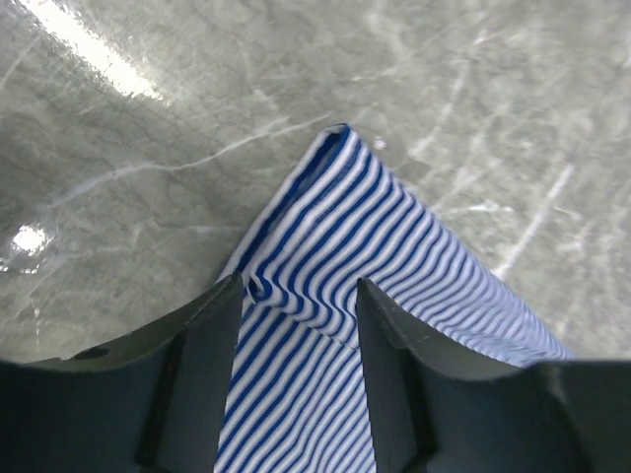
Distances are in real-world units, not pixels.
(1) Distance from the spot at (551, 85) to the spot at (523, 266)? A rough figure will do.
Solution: approximately 129 millimetres
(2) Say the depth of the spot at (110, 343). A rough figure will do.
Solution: approximately 82 millimetres
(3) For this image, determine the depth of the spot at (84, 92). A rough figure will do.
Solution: approximately 148 millimetres
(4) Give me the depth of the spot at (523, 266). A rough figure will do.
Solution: approximately 290 millimetres
